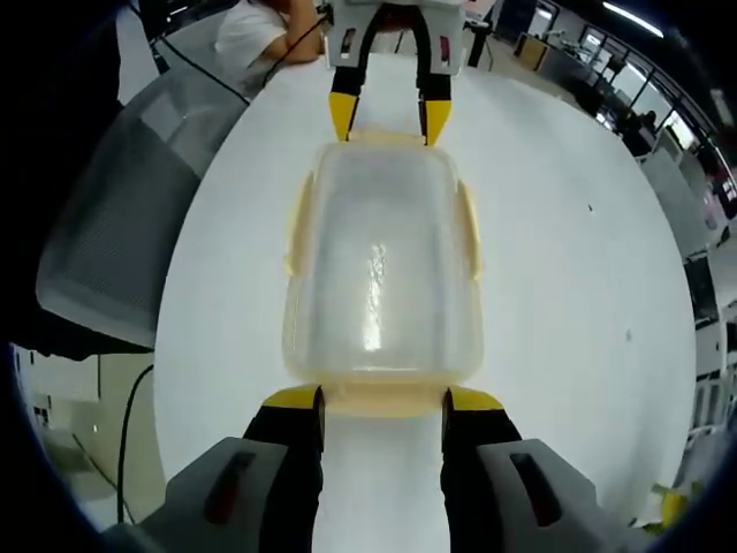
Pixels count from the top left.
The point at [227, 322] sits 19.6 cm from the camera.
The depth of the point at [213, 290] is 20.5 cm.
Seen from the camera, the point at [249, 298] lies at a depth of 20.5 cm.
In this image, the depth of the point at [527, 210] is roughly 25.5 cm.
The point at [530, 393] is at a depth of 18.3 cm.
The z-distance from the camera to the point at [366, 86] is 34.1 cm.
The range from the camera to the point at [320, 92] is 33.2 cm.
